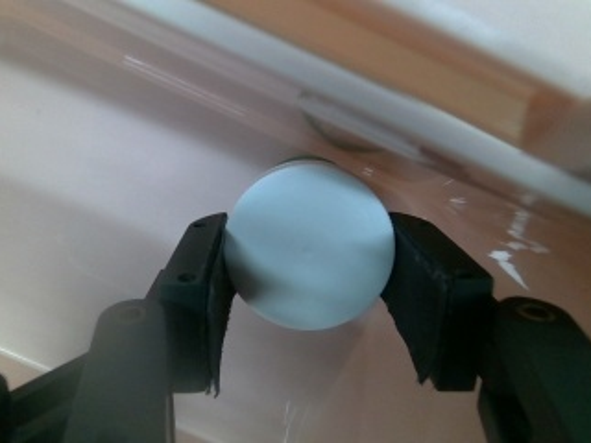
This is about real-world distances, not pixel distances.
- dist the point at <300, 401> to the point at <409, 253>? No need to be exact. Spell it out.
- Thirteen centimetres.
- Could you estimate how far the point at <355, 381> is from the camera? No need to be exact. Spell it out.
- Nineteen centimetres.
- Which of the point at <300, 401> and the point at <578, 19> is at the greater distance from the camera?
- The point at <300, 401>.
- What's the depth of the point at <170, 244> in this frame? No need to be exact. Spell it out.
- Seventeen centimetres.
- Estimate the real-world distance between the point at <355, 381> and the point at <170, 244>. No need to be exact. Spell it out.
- Eleven centimetres.
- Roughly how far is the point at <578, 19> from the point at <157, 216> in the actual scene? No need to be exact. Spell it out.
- Eighteen centimetres.
